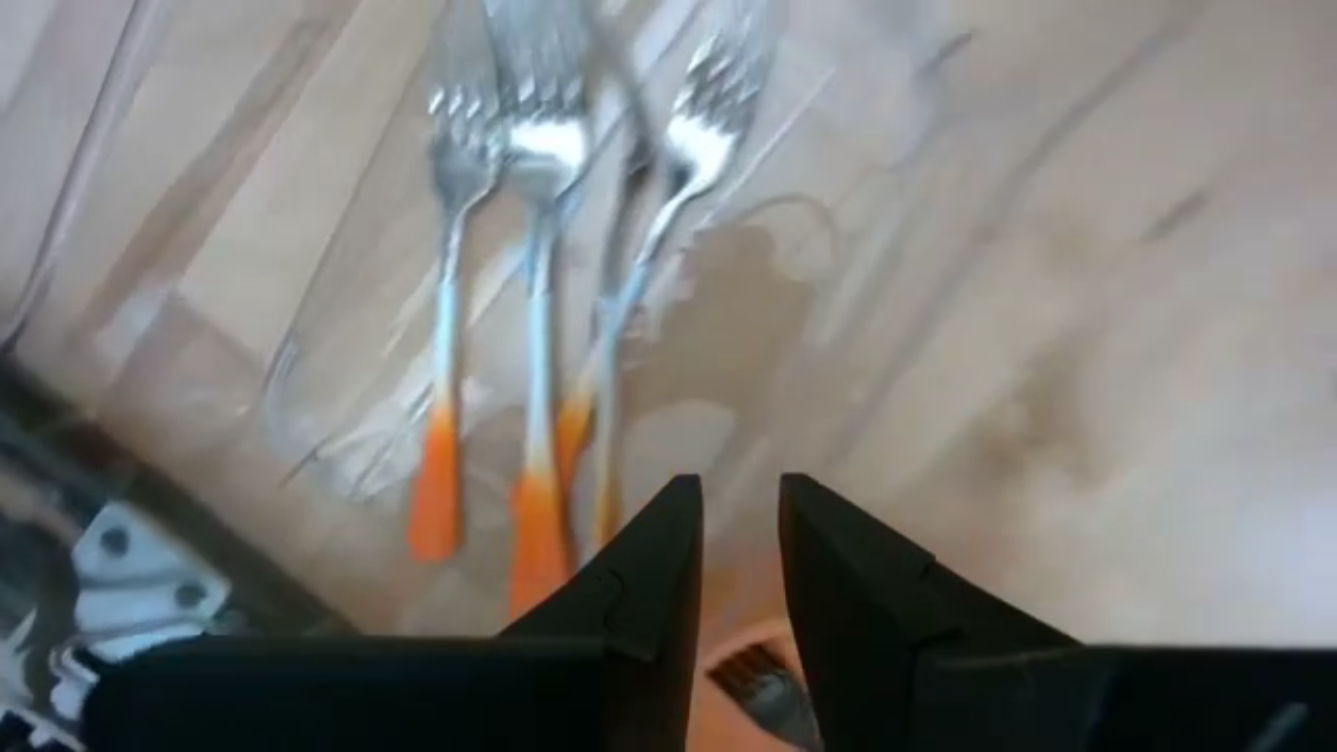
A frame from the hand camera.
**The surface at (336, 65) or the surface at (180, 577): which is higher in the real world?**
the surface at (180, 577)

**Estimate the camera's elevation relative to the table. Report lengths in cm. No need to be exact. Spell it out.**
twenty-two centimetres

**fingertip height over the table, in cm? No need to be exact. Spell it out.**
eleven centimetres

